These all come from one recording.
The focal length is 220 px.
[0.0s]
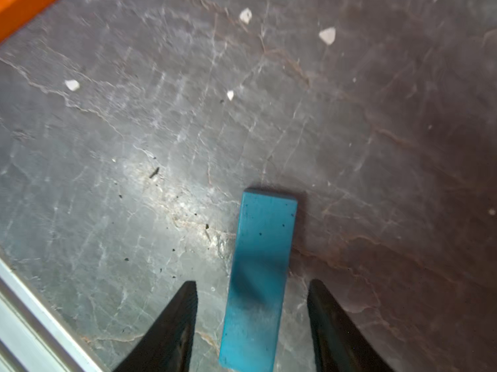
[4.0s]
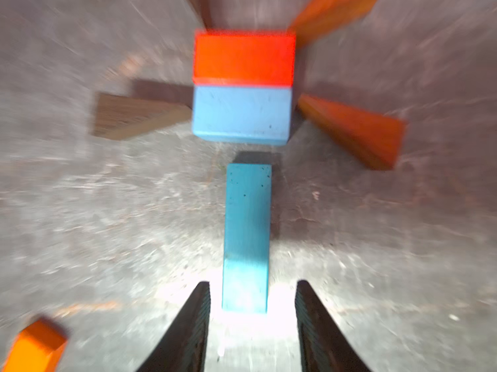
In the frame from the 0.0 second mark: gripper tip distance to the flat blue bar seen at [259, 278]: 1 inch
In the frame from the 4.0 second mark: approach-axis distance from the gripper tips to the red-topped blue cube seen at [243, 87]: 3 inches
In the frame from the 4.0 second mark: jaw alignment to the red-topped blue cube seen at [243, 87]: left 0 inches, up 3 inches
